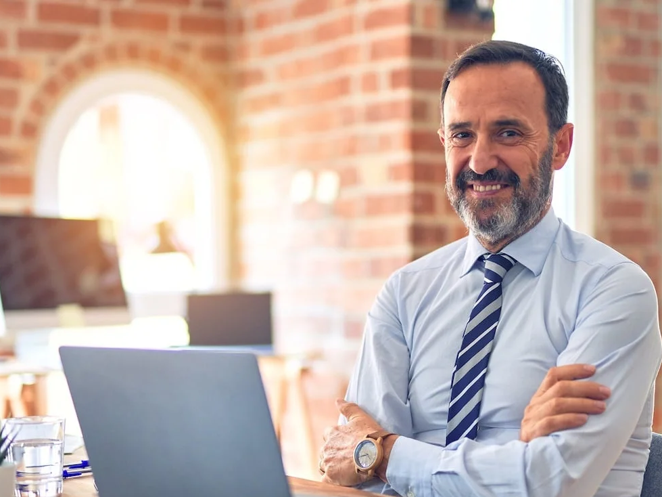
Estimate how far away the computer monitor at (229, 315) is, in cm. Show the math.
Edges: (185, 320), (272, 320)
Actual size: about 30.5 cm
Size in the image = 272 - 185 = 87 px
Focal length: about 1140 px
Depth = focal length * actual size / size in the image = 1140 * 30.5 / 87 = 399.7 cm
